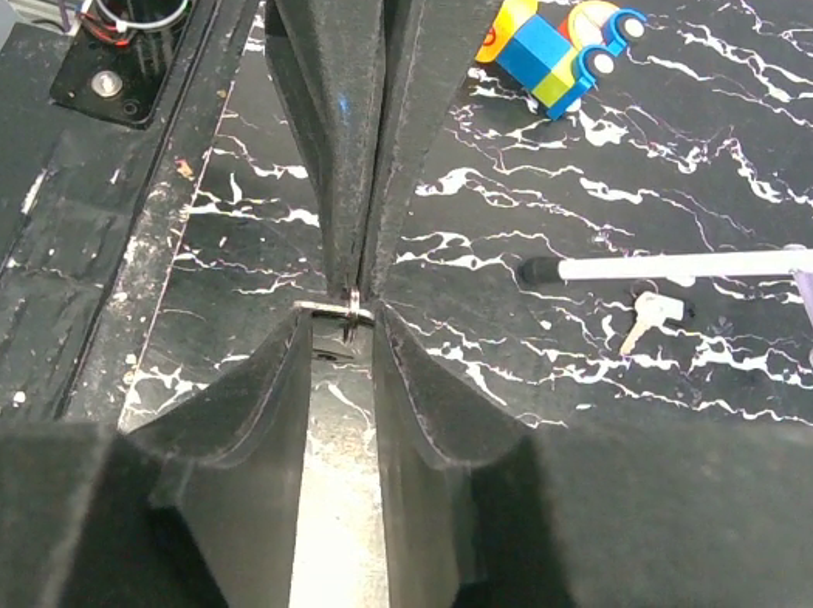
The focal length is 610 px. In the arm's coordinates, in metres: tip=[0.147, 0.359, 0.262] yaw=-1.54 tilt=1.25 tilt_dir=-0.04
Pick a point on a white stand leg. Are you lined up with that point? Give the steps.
White stand leg: pixel (672, 269)
Going straight down, the gripper lands at: (336, 329)
Error right in the image ≈ 0.231 m
Error up in the image ≈ 0.082 m
Image right, in the arm's axes = (cos(yaw), sin(yaw)) = (cos(-1.54), sin(-1.54)) = (0.031, -1.000)
Image up, in the arm's axes = (-sin(yaw), cos(yaw)) = (1.000, 0.031)
Move = error right × image right + error up × image up = 0.231 × (0.031, -1.000) + 0.082 × (1.000, 0.031) = (0.089, -0.228) m
New position = tip + move = (0.147, 0.359) + (0.089, -0.228) = (0.236, 0.131) m
Distance to move = √(0.089² + (-0.228)²) = 0.245 m
Lined up (within 0.02 m)? 0.245 ≥ 0.02, so no
